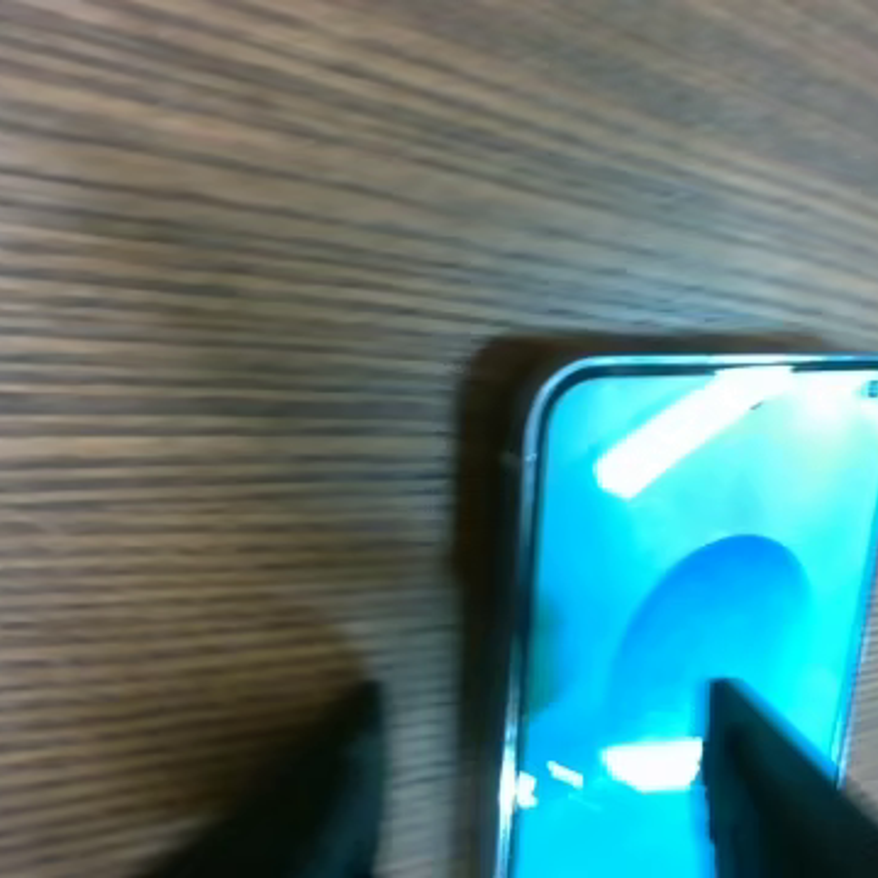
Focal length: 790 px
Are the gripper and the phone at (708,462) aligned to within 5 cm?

Yes

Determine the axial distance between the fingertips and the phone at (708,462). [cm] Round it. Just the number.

2

